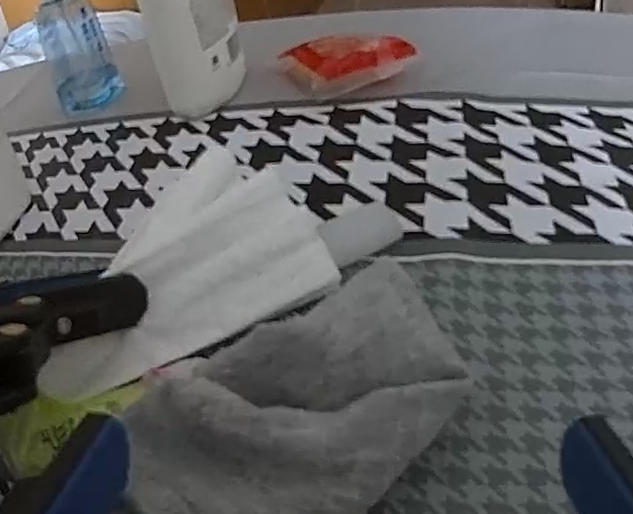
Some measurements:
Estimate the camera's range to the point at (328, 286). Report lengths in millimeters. 202 mm.
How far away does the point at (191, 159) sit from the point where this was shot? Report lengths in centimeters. 29.7 cm.
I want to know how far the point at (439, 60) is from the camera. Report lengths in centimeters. 34.2 cm.
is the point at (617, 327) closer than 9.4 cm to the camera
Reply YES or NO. NO.
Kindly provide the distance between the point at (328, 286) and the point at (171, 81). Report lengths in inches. 7.4 in.
